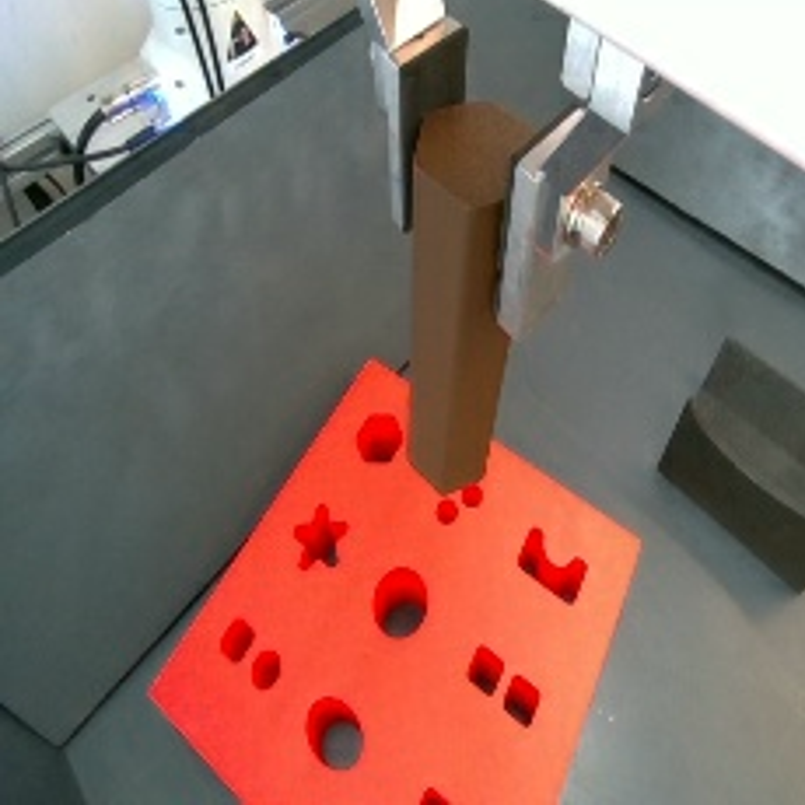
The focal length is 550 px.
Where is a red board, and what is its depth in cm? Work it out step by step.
Location: (313, 642)
Endpoints: (248, 541), (569, 754)
Apparent size = sqrt((569 - 248)^2 + (754 - 541)^2) = 385 px
Real size: about 22.8 cm
Distance from the camera = focal length * real size / apparent size = 550 * 22.8 / 385 = 32.6 cm
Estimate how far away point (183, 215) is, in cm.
39.8
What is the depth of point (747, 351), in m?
0.460
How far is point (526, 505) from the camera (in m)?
0.384
